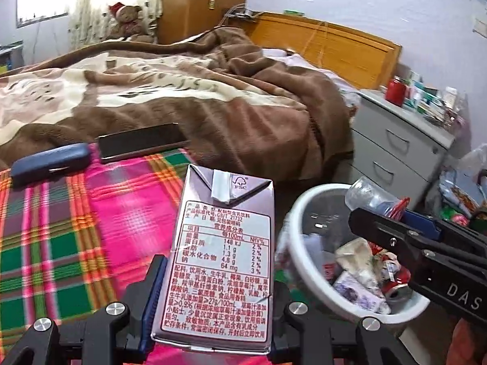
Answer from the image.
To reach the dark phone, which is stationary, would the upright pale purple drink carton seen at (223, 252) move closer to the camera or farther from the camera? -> farther
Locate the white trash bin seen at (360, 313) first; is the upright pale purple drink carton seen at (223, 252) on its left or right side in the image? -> left
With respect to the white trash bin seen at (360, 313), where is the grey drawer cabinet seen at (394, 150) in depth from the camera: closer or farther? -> farther
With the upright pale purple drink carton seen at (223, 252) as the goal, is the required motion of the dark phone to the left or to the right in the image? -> right
